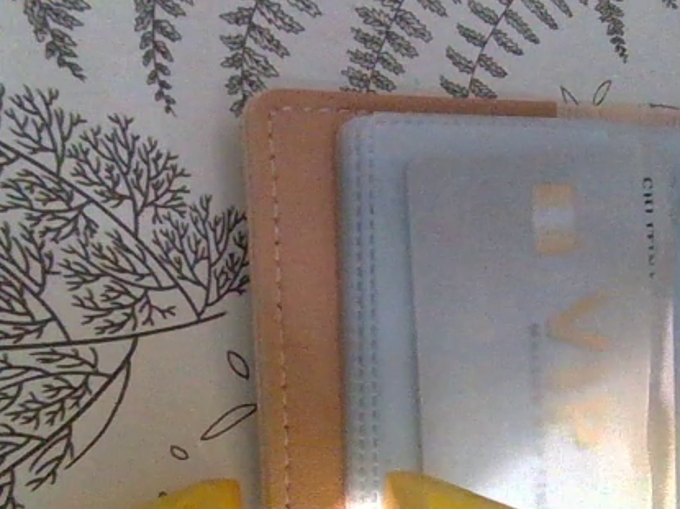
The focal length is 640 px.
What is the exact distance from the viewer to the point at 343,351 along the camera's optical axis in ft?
0.310

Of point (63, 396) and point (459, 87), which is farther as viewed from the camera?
point (459, 87)

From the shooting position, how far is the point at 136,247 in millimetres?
88

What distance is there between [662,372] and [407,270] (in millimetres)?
59

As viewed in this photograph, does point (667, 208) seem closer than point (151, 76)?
No

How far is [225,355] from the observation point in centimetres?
9.3

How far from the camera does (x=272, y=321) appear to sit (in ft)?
0.301

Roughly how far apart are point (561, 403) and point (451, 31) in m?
0.066

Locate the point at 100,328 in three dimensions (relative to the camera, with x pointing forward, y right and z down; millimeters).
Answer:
(85, -33, 10)

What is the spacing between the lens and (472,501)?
0.081 meters

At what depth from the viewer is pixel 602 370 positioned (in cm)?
11.4

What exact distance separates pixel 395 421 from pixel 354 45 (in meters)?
0.060

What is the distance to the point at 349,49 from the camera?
0.339 feet

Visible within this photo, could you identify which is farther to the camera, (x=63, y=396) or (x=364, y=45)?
(x=364, y=45)

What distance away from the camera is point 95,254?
0.085 meters

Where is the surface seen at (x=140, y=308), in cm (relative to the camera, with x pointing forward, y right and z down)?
(8.8, -2.8, 0.8)

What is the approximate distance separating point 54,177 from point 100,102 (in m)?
0.012
